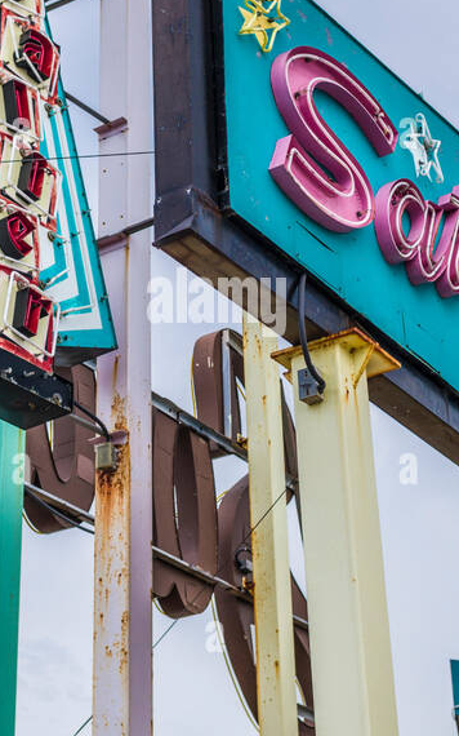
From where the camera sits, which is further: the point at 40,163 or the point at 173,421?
the point at 173,421

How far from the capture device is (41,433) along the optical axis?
17706 millimetres

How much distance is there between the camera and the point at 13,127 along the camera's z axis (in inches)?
494

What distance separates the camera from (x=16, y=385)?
11.6 meters

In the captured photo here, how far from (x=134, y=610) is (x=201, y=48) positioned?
4.30 meters

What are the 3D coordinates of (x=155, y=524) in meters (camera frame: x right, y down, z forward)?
(-0.83, 1.76, 18.86)

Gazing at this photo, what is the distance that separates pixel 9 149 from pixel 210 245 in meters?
1.70

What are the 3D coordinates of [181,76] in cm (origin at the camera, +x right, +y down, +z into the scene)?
(-36, -217, 1253)

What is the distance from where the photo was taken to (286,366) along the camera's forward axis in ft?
43.1

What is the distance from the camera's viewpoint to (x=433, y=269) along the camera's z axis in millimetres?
15082

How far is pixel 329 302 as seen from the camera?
13169 millimetres

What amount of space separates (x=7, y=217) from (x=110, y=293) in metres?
1.20

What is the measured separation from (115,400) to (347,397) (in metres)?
1.76

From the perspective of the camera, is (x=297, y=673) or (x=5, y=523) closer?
(x=5, y=523)

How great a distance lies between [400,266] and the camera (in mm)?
14626

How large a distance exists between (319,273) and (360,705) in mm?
3511

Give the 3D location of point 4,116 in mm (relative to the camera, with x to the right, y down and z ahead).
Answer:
(-1688, -1882, 12560)

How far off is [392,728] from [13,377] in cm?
356

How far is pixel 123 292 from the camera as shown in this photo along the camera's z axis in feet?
42.3

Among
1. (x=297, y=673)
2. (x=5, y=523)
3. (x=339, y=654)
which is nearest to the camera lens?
(x=339, y=654)

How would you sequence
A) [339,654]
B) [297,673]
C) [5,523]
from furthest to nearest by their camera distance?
[297,673], [5,523], [339,654]

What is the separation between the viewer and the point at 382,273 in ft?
46.7

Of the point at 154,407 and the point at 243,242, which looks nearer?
the point at 243,242
